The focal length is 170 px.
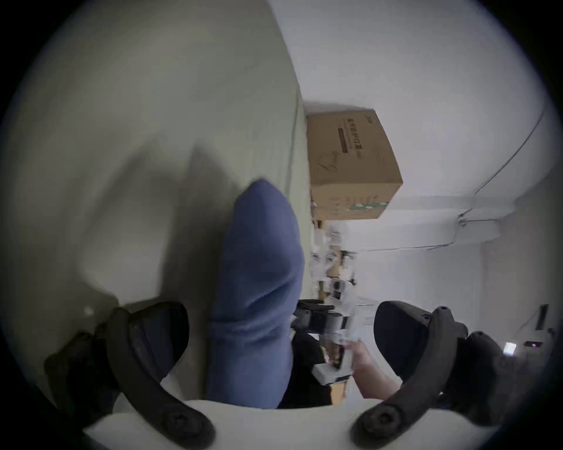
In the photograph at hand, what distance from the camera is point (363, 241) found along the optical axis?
9.092ft

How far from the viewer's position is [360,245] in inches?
109.63

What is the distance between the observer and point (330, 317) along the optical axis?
236 millimetres

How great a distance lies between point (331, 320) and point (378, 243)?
3.029m

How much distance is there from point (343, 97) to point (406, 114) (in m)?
0.492

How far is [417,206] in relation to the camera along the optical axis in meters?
1.978

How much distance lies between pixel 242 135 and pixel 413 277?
11.791 feet

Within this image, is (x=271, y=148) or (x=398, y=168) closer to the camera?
(x=271, y=148)

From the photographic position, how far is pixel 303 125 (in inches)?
27.56

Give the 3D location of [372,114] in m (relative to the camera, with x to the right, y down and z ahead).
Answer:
(0.612, -0.757, 0.856)

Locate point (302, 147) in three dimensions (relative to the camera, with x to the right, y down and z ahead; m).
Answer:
(0.077, -0.291, 0.574)

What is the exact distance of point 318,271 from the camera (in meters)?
0.823

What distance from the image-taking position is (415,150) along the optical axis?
1.070 meters

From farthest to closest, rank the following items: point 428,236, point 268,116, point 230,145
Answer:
point 428,236 → point 268,116 → point 230,145

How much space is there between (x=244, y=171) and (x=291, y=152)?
0.240m

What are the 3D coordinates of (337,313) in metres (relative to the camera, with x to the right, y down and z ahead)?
(0.093, 0.147, 0.243)

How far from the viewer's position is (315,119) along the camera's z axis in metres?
0.942

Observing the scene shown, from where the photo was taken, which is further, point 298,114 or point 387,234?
point 387,234

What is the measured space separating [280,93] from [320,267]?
0.771 metres

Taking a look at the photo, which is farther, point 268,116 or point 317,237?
point 317,237

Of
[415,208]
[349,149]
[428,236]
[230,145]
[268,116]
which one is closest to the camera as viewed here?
[230,145]

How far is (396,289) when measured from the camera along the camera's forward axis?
2473 mm

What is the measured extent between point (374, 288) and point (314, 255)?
2.584 metres
